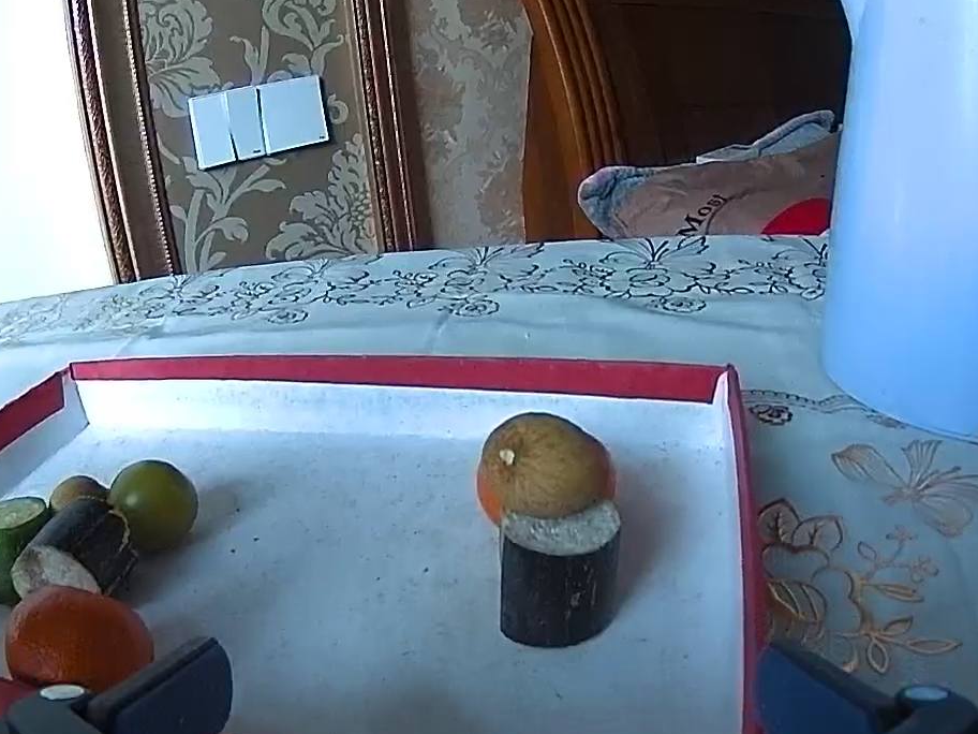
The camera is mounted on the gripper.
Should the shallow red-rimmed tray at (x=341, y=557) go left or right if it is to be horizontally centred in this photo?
Right
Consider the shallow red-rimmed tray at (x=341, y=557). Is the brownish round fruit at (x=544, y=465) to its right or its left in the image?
Right
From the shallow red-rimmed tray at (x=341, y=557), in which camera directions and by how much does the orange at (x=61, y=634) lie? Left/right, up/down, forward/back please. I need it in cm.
6.2cm left, then 1.2cm down, then 7.7cm back
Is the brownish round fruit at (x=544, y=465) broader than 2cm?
Yes
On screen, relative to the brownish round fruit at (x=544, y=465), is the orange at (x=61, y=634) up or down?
Down
